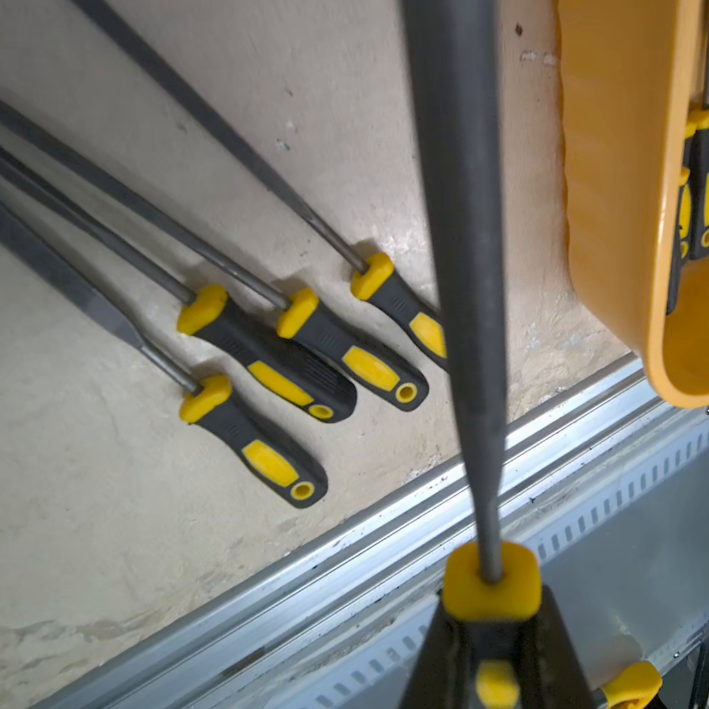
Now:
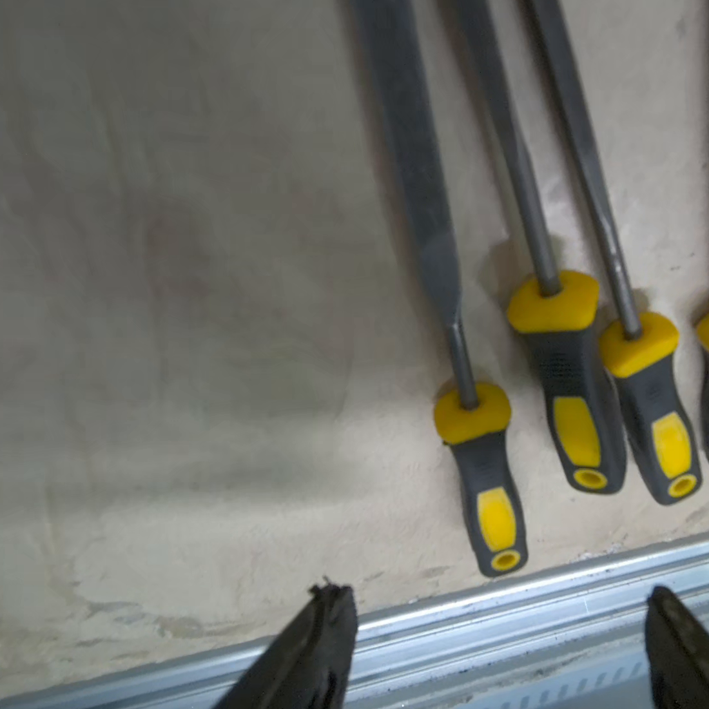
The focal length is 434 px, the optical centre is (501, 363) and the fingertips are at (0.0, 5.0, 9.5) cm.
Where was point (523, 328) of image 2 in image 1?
[188, 331]
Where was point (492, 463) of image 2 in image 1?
[237, 425]
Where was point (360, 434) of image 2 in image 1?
[144, 440]
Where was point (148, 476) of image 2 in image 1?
[2, 520]
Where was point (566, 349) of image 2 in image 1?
[223, 334]
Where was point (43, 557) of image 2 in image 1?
out of view
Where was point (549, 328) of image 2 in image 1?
[200, 325]
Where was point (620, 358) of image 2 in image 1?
[282, 325]
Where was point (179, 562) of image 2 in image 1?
[66, 577]
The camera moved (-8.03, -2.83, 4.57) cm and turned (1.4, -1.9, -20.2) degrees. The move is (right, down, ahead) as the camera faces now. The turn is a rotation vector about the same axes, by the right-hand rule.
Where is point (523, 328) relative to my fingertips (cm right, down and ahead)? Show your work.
Same point in image 1: (188, 331)
Lens distortion: small
Corrected for the turn = (188, 331) rotated by (-1.4, 1.9, 20.2) degrees = (238, 241)
Shift in x = 238 − 523 = -285 px
Pixels from centre = 238 − 501 = -263 px
Depth = (focal length × move right − pixels from centre × move ahead) / shift = (434 × (-8.03) − (-263) × 4.57) / (-285) = (-3485.02 − (-1201.91)) / (-285) = -2283.11 / (-285) = 8.0 cm
Right of the camera = (x − centre x) × depth / focal length = (523 − 501) × 8.0 / 434 = 0.4 cm
Down from the camera = (y − centre y) × depth / focal length = (328 − 363) × 8.0 / 434 = -0.6 cm
Offset = (right, down, depth) − fingertips = (0.4, -0.6, 8.0) − (0.0, 5.0, 9.5) = (0.4, -5.6, -1.5) cm
Is that point where the fingertips would close? no
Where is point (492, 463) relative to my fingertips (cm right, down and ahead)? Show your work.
Same point in image 1: (237, 425)
Lens distortion: small
Corrected for the turn = (237, 425) rotated by (-1.4, 1.9, 20.2) degrees = (249, 343)
Shift in x = 249 − 492 = -243 px
Pixels from centre = 249 − 501 = -252 px
Depth = (focal length × move right − pixels from centre × move ahead) / shift = (434 × (-8.03) − (-252) × 4.57) / (-243) = (-3485.02 − (-1151.64)) / (-243) = -2333.38 / (-243) = 9.6 cm
Right of the camera = (x − centre x) × depth / focal length = (492 − 501) × 9.6 / 434 = -0.2 cm
Down from the camera = (y − centre y) × depth / focal length = (463 − 363) × 9.6 / 434 = 2.2 cm
Offset = (right, down, depth) − fingertips = (-0.2, 2.2, 9.6) − (0.0, 5.0, 9.5) = (-0.2, -2.8, 0.1) cm
Is that point where the fingertips would close? no
